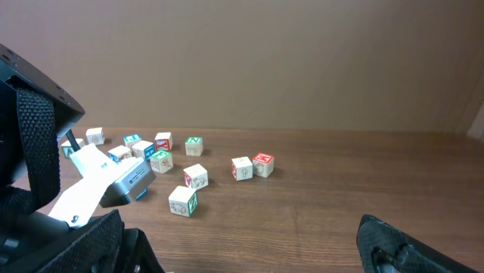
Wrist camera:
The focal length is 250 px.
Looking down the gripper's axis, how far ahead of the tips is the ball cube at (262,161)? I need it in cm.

30.4 cm more.

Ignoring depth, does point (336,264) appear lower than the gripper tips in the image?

Yes.

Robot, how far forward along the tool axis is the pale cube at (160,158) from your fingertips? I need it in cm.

Around 31.1 cm to go.

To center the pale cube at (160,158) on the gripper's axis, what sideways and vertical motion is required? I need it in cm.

To line the gripper up with the pale cube at (160,158) in its own frame, it should move 14.4 cm to the left and 15.0 cm down.

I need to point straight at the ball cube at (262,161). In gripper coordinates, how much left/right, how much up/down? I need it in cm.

Move the gripper 3.9 cm to the right and 15.1 cm down.

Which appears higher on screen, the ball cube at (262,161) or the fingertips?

The ball cube at (262,161) is higher in the image.

